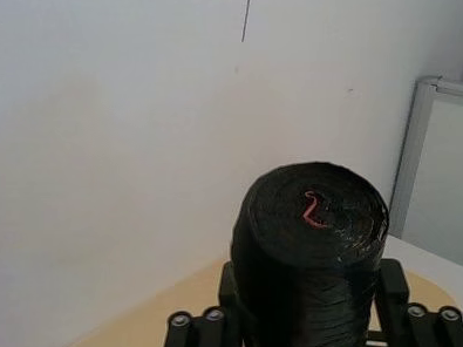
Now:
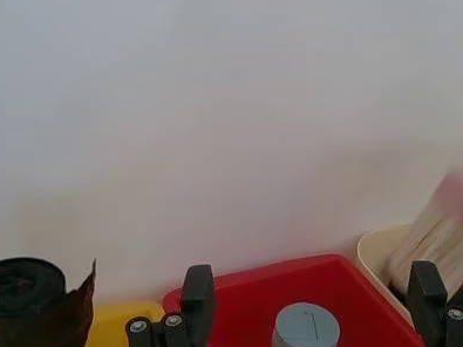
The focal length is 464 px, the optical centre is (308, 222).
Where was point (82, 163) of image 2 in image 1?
out of view
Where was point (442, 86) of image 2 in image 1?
[87, 160]
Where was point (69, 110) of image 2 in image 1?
out of view
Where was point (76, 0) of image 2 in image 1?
out of view
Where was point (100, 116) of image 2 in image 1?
out of view
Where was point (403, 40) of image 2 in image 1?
out of view
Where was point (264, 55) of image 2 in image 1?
out of view
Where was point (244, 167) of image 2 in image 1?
out of view
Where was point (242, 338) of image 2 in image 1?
out of view
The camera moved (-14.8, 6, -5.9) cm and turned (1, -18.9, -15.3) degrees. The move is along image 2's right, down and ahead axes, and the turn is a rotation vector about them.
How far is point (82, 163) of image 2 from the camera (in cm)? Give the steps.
Match in image 1: out of view, so can't triangulate
Estimated depth ≈ 29.4 cm
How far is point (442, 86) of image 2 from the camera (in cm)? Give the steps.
Match in image 1: (87, 160)
Lens distortion: small
Without the rotation = (87, 160) rotated by (-1, 18.9, 15.3) degrees = (274, 141)
Disparity in x = 274 - 442 = -168 px
Pixels from centre = 274 - 308 = -34 px
Depth = (focal length · move right - pixels from centre · move ahead) / disparity = (464 · (-14.8) - (-34) · (-5.9)) / (-168) = (-6867.2 - 200.6) / (-168) = -7067.8 / (-168) = 42.1 cm
